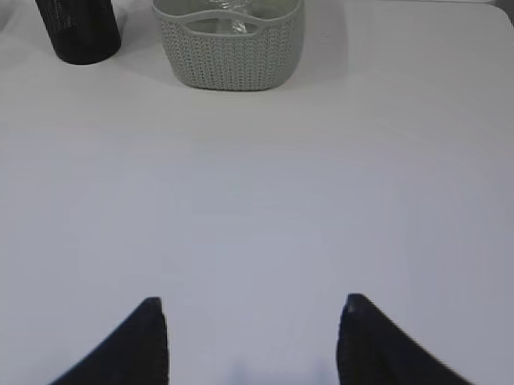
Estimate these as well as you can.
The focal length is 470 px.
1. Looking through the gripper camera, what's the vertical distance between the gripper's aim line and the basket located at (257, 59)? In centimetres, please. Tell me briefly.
Estimate: 1.6cm up.
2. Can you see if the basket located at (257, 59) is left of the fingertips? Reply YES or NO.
NO
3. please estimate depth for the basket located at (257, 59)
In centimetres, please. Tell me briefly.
47.8cm from the camera.
